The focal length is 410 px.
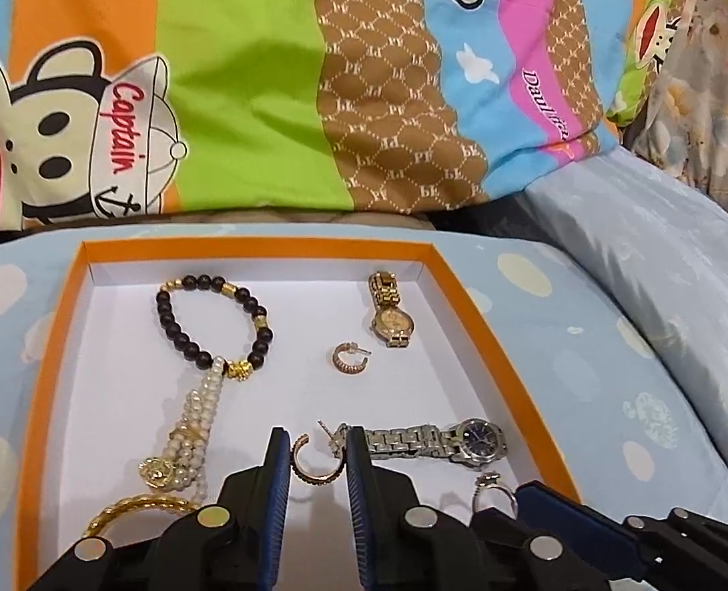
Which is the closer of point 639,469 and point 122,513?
point 122,513

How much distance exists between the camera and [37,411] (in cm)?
10.8

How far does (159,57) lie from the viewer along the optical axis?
268mm

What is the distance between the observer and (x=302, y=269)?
0.237 metres

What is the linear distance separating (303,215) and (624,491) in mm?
319

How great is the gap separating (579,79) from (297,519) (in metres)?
0.714

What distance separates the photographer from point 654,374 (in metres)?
0.271

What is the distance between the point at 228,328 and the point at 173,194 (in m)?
0.156

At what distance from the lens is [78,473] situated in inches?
4.78

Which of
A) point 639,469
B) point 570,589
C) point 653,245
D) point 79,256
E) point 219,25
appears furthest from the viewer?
point 653,245

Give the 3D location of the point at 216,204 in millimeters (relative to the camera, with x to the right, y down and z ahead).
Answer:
(-117, -75, 311)

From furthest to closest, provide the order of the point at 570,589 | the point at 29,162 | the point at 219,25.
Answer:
the point at 219,25 → the point at 29,162 → the point at 570,589

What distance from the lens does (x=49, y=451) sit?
0.112 meters

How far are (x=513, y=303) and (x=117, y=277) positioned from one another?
0.258 meters

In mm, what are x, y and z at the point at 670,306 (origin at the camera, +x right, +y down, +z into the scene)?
(275, 2, 293)

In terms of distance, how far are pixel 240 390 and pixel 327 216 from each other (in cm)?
21.9

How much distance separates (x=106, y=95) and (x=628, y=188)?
65.3cm

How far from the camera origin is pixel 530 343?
25.5 centimetres

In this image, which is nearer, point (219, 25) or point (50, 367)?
point (50, 367)

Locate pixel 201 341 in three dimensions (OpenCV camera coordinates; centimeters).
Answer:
(-7.9, 2.2, 18.8)

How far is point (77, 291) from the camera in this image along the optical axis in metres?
0.167

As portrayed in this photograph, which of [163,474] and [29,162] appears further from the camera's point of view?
[29,162]

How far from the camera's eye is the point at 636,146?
34.47 inches
